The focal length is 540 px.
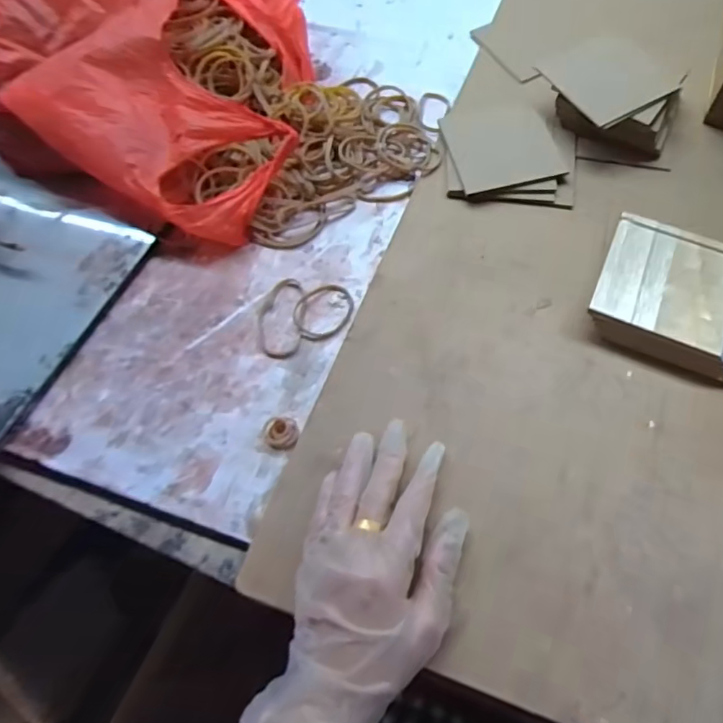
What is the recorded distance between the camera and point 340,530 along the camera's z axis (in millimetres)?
372

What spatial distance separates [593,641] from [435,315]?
25.1 centimetres

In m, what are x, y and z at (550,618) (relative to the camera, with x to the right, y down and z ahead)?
(0.125, 0.163, 0.363)

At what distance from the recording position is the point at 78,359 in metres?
0.48

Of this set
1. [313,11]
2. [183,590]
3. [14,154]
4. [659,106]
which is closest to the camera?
[659,106]

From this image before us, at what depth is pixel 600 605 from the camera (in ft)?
1.18

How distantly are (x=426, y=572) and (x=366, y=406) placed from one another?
120 millimetres

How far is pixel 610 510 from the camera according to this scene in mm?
379

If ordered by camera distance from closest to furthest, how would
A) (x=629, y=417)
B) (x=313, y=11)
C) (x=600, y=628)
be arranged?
(x=600, y=628) < (x=629, y=417) < (x=313, y=11)

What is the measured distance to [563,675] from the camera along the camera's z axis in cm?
35.0

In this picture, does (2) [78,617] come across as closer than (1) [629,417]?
No

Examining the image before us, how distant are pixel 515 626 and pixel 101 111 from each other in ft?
1.69

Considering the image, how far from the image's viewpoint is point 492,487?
39.8 centimetres

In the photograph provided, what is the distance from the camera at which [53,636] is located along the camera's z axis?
2.505 feet

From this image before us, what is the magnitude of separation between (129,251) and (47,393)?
0.14 m

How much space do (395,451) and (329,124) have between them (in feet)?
1.07

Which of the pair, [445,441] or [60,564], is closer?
[445,441]

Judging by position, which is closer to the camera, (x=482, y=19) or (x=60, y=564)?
(x=482, y=19)

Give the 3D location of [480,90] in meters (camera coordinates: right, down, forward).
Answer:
(0.135, -0.307, 0.555)

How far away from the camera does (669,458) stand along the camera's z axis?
38.4 cm

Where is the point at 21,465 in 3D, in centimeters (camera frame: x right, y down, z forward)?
(-24.3, 6.9, 45.9)

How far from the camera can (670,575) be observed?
35.7 centimetres

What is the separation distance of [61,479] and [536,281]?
15.84 inches
